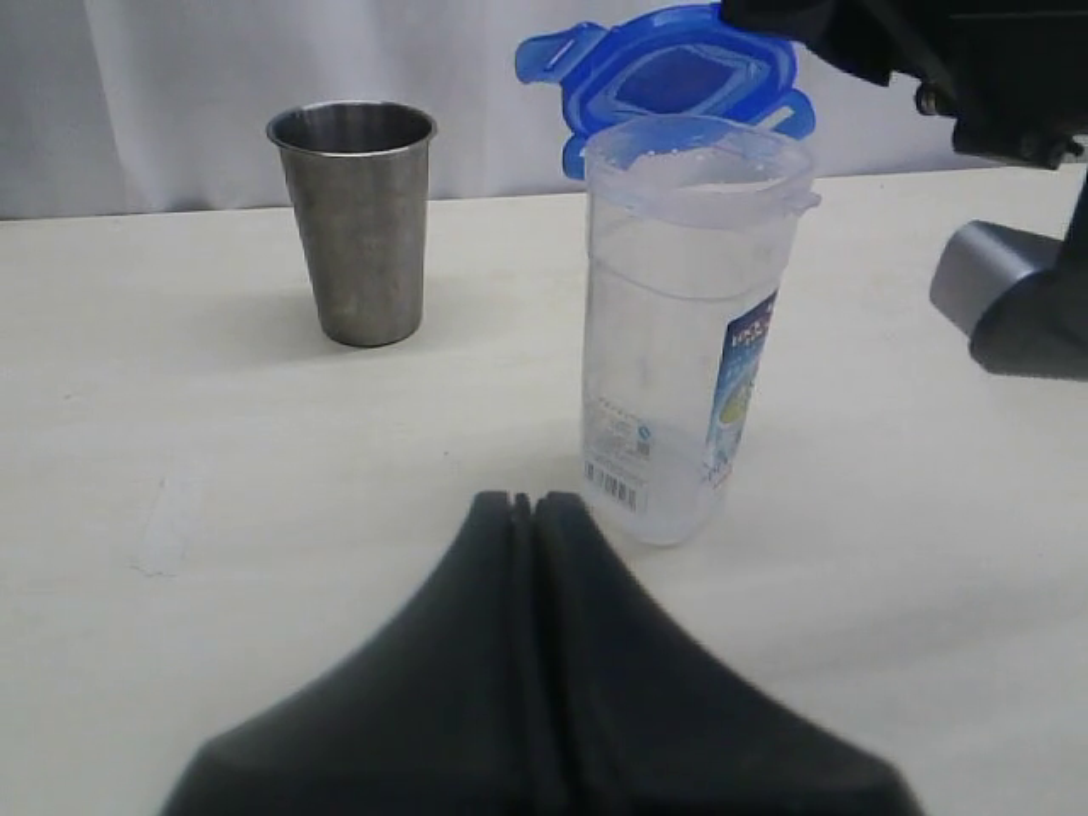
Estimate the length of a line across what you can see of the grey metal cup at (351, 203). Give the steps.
True span ~ 14.0 cm
Edges: (351, 102), (351, 344)
Span in pixels = 344 - 102 = 242 px
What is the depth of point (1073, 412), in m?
0.459
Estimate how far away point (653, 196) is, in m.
0.263
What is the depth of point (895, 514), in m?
0.388
